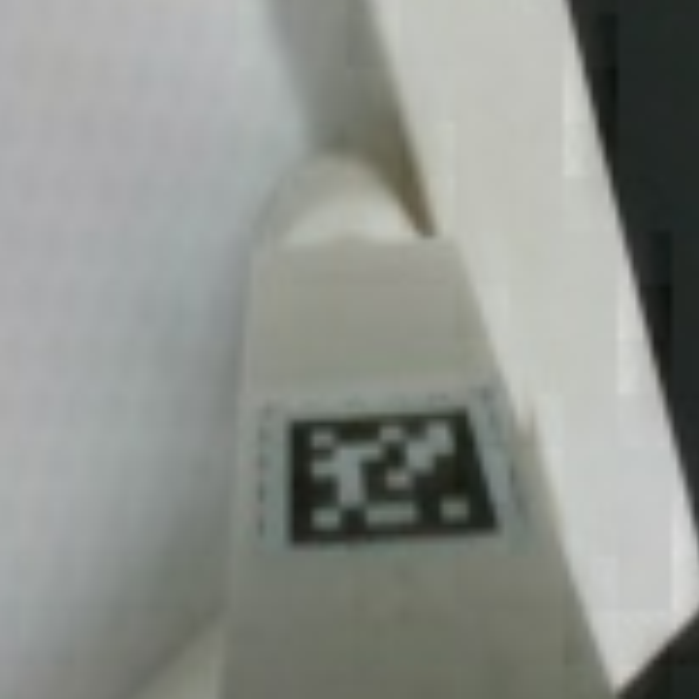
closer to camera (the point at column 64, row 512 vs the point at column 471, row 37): point at column 471, row 37
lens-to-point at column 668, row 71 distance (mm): 202
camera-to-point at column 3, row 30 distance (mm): 189
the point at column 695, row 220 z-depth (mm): 207
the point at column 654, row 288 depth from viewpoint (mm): 208
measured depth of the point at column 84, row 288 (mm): 197
